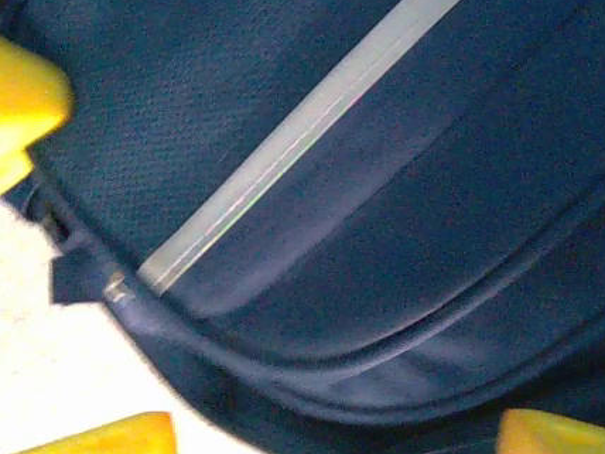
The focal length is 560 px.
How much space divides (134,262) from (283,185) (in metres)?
0.048

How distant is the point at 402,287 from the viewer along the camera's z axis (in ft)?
0.456

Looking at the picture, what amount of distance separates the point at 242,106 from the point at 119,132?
39 millimetres

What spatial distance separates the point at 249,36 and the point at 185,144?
0.033 m

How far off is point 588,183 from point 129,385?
0.848 feet

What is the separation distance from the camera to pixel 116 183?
159mm

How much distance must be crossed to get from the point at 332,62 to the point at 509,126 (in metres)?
0.046

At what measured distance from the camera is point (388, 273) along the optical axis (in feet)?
0.458

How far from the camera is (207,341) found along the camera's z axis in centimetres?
15.1

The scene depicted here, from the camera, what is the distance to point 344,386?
152mm

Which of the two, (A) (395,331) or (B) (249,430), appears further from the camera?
(B) (249,430)

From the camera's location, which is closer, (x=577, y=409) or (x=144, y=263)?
(x=577, y=409)

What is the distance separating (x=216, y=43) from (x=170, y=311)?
7.4 centimetres

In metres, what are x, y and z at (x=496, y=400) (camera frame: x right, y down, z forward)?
(0.050, 0.045, 0.139)

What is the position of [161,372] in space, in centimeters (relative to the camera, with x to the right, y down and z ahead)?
(-4.9, 5.1, 19.3)

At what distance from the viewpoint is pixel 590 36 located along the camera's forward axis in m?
0.125

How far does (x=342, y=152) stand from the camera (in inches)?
5.47

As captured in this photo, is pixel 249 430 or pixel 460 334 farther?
pixel 249 430

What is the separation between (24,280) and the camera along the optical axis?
1.138 feet

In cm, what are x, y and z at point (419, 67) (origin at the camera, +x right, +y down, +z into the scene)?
(2.8, -3.9, 13.3)

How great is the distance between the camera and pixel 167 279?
0.501ft
